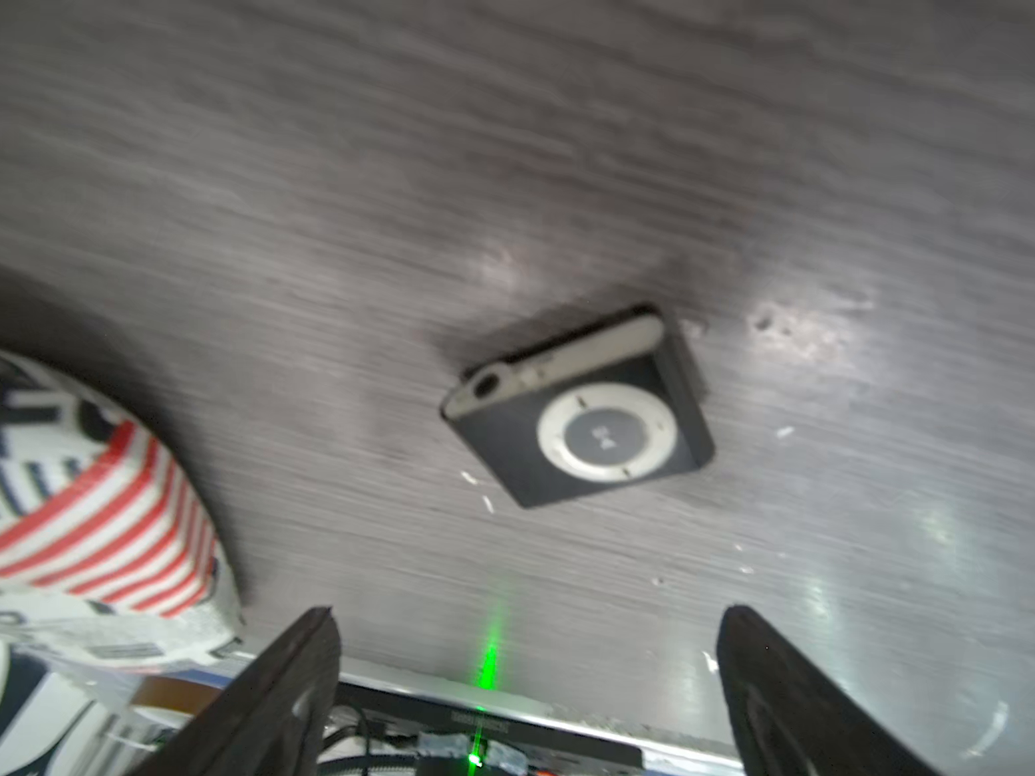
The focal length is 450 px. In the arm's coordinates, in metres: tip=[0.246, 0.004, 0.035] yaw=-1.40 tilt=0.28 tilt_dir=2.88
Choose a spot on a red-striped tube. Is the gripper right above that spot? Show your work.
Red-striped tube: pixel (42, 497)
Going straight down, the gripper lands at: (531, 525)
Error right in the image ~ -0.095 m
Error up in the image ~ 0.028 m
Image right, in the arm's axes = (cos(yaw), sin(yaw)) = (cos(-1.40), sin(-1.40)) = (0.170, -0.985)
Image up, in the arm's axes = (-sin(yaw), cos(yaw)) = (0.985, 0.170)
Move = error right * image right + error up * image up = -0.095 * (0.170, -0.985) + 0.028 * (0.985, 0.170) = (0.011, 0.098) m
Target = tip + move = (0.246, 0.004) + (0.011, 0.098) = (0.257, 0.102) m
Distance to move = sqrt(0.011**2 + 0.098**2) = 0.099 m
Lined up (within 0.02 m)? 0.099 >= 0.02, so no
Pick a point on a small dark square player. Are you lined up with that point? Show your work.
Small dark square player: pixel (588, 415)
Going straight down, the gripper lands at: (531, 525)
Error right in the image ~ 0.010 m
Error up in the image ~ 0.051 m
Image right, in the arm's axes = (cos(yaw), sin(yaw)) = (cos(-1.40), sin(-1.40)) = (0.170, -0.985)
Image up, in the arm's axes = (-sin(yaw), cos(yaw)) = (0.985, 0.170)
Move = error right * image right + error up * image up = 0.010 * (0.170, -0.985) + 0.051 * (0.985, 0.170) = (0.052, -0.001) m
Target = tip + move = (0.246, 0.004) + (0.052, -0.001) = (0.298, 0.003) m
Distance to move = sqrt(0.052**2 + (-0.001)**2) = 0.052 m
Lined up (within 0.02 m)? 0.052 >= 0.02, so no
